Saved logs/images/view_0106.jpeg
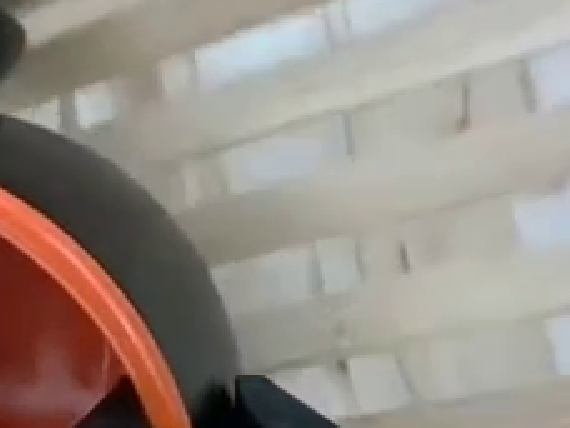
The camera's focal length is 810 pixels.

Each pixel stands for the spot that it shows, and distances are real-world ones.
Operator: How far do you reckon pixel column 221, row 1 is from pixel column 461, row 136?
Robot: 60 mm
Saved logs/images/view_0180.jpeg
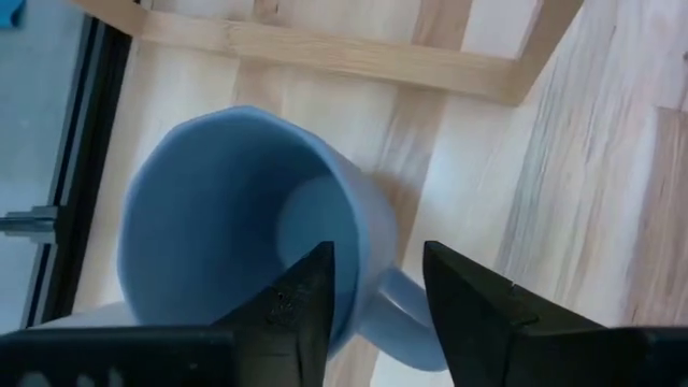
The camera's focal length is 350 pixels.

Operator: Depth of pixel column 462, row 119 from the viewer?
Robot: 199 mm
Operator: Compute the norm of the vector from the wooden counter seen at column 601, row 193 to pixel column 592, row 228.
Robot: 18 mm
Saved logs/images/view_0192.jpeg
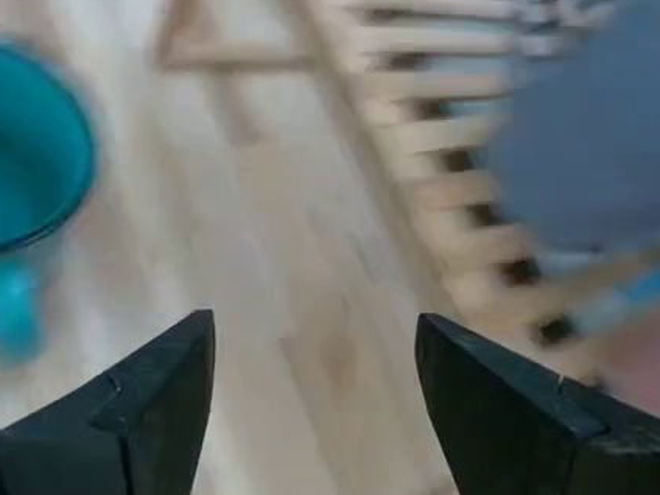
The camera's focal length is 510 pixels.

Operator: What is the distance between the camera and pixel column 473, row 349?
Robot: 89 mm
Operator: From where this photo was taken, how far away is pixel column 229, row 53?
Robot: 414 mm
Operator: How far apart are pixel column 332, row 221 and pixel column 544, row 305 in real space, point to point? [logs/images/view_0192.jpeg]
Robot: 213 mm
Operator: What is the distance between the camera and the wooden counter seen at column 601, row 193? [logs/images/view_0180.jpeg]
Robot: 174 mm
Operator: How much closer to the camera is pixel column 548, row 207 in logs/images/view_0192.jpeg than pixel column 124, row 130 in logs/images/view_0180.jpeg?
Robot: 43 mm
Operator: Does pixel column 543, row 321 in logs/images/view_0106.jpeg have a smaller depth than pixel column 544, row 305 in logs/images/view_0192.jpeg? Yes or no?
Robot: Yes
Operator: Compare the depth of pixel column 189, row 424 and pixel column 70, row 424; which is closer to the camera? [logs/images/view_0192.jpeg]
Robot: Pixel column 70, row 424
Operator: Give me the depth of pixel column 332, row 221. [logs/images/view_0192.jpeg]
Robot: 407 mm
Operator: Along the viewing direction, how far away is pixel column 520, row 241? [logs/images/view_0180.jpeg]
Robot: 184 mm
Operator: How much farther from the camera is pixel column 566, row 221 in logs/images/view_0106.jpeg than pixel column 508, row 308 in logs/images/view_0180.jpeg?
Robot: 100 mm
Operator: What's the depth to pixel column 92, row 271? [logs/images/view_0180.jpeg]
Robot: 261 mm
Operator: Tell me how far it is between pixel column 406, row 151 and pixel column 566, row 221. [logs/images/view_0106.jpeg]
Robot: 32 mm
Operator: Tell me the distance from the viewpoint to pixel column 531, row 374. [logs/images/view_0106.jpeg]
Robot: 161 mm
